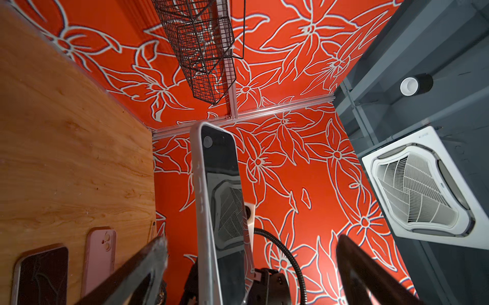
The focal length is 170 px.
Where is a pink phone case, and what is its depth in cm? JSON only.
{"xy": [100, 238], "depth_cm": 39.4}
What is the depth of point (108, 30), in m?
0.41
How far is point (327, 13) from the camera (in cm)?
49.6
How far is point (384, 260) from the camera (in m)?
0.69
